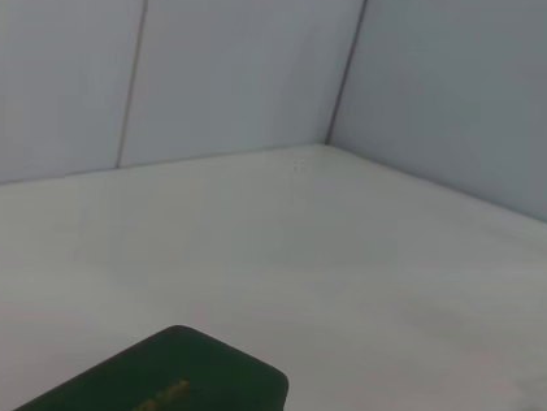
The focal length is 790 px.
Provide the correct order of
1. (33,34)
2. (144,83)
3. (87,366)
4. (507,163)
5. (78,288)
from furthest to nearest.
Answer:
(507,163), (144,83), (33,34), (78,288), (87,366)

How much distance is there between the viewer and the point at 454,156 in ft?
3.045

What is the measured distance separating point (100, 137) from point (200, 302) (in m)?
0.225

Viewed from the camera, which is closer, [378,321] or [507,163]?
[378,321]

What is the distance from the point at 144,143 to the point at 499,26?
16.61 inches

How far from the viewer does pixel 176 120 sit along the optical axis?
2.364 feet

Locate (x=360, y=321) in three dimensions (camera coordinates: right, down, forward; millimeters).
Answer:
(55, 74, 507)

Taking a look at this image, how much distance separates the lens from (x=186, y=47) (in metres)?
0.695

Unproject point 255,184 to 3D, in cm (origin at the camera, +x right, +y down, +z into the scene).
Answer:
(-1.7, -2.0, 75.0)

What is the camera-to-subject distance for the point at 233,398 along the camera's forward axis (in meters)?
0.316

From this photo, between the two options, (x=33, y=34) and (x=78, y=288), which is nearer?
(x=78, y=288)

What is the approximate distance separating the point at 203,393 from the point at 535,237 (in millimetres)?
581

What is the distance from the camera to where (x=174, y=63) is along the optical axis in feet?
2.265

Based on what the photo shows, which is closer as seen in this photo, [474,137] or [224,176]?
[224,176]

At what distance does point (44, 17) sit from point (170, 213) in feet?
0.555

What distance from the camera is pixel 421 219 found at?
0.776 metres

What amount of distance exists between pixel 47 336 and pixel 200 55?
0.387 m

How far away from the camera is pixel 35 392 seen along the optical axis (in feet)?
1.125

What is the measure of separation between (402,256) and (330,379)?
9.68 inches

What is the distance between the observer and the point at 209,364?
1.099 feet

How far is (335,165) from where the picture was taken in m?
0.903

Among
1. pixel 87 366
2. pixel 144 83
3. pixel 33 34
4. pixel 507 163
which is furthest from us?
pixel 507 163

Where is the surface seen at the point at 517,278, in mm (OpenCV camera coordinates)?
(201, 61, 670)
